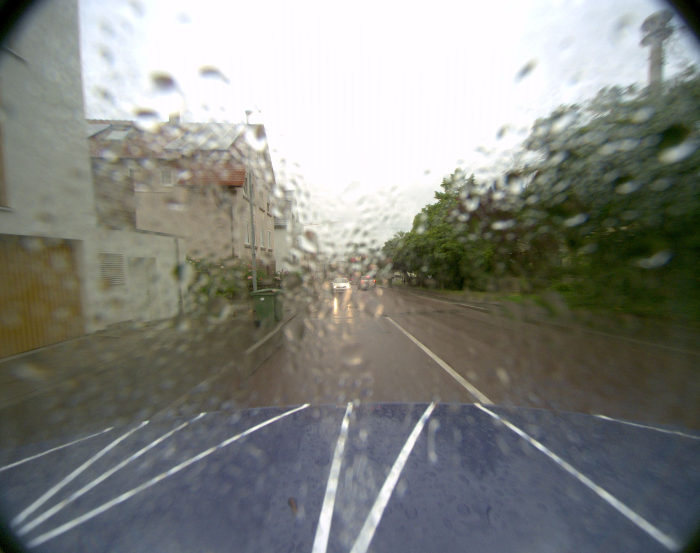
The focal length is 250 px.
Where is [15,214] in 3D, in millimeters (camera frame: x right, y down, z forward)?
(-6188, -1198, 4530)

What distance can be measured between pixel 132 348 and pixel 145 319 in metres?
3.05

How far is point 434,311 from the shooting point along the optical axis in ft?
36.4

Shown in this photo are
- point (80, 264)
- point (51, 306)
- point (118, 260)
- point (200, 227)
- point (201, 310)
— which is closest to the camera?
point (51, 306)

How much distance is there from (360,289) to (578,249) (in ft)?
65.0

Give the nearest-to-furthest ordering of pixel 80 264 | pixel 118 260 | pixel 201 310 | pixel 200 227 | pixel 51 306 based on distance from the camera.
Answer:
pixel 51 306 < pixel 80 264 < pixel 118 260 < pixel 201 310 < pixel 200 227

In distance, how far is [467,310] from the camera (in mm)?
10272

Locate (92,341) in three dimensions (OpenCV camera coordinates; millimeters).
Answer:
(-6177, 1498, 5867)

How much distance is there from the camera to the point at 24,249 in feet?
15.8

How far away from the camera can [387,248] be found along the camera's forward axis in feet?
97.9

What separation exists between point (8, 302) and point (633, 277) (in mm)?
17399

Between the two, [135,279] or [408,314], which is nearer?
[135,279]

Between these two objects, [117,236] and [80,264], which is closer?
[80,264]

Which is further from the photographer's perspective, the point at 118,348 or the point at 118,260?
the point at 118,260

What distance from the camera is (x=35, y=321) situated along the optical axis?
498 cm

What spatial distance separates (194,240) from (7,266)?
9560 mm

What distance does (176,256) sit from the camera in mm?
8916

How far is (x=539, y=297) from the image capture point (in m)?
12.1

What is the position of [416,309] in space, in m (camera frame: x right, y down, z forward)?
(3.10, 1.45, 11.71)

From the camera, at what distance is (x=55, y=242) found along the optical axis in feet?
17.0

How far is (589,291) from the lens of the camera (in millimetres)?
7920

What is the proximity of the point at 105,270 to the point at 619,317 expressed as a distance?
1391cm

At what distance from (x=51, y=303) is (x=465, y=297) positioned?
17.3 meters
